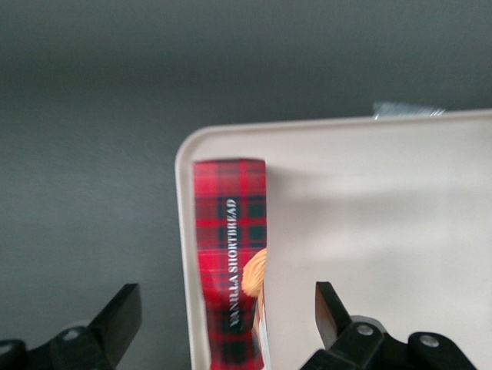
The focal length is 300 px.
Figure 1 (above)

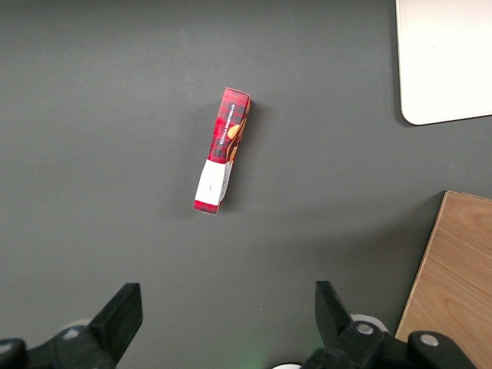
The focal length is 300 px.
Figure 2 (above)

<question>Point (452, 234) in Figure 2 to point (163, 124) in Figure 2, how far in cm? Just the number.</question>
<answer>58.6</answer>
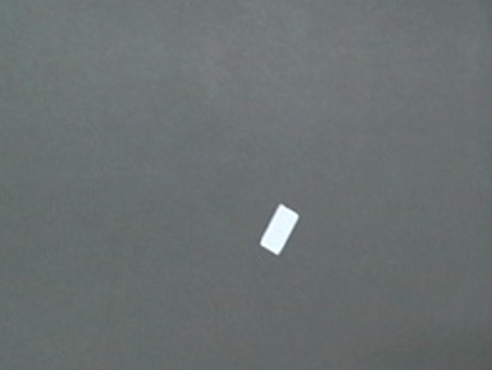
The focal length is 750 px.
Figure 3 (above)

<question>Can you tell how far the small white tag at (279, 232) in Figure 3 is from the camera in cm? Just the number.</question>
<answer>60.6</answer>
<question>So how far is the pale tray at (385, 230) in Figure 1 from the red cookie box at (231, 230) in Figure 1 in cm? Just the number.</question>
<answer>18.0</answer>
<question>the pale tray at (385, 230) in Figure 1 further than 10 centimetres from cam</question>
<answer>Yep.</answer>
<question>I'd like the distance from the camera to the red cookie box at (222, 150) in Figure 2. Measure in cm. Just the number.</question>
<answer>48.6</answer>
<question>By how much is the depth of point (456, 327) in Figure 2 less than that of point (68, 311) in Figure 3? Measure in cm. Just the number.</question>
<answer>15.2</answer>
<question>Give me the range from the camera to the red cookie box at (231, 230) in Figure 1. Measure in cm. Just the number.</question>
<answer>16.1</answer>
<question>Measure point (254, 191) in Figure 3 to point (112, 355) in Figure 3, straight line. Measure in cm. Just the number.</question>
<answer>18.2</answer>
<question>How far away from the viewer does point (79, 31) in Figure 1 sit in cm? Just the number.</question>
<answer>26.2</answer>
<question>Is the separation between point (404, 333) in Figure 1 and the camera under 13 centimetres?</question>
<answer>Nope.</answer>
